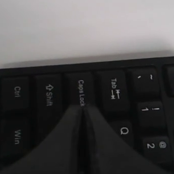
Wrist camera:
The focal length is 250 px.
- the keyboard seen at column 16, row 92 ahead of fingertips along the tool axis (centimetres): 2.7
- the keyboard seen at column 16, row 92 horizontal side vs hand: left
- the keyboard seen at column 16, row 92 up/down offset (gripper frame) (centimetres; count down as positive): -1.0
